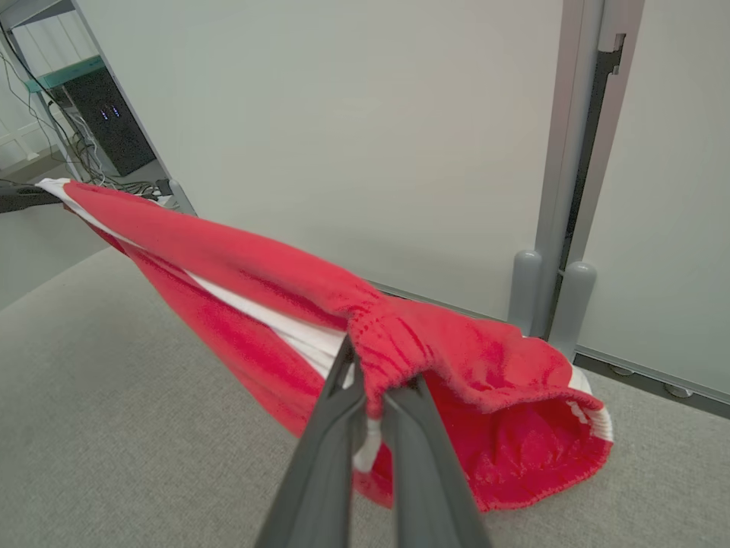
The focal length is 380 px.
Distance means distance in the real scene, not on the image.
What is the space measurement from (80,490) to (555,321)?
605 mm

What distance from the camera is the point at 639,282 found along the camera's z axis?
485mm

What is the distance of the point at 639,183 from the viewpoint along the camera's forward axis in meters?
0.422

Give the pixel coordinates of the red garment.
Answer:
(245, 275)

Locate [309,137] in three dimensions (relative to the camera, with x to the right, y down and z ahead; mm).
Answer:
(-99, -240, 683)

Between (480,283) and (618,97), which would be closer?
(618,97)

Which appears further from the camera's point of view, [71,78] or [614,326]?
[71,78]

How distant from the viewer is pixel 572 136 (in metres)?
0.441

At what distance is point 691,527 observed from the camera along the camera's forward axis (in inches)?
6.60

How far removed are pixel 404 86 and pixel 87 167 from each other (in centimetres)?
216.8

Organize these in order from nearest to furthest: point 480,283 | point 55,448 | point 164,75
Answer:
point 55,448, point 480,283, point 164,75

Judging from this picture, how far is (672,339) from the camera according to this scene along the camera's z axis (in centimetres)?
49.9

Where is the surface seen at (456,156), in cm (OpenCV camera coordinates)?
(12.7, -16.4, 53.8)

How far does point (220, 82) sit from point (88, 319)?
21.03 inches

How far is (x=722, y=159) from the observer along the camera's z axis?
0.364 metres

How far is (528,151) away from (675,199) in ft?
0.552

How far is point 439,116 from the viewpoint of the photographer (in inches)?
20.42

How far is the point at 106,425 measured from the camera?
0.269 meters
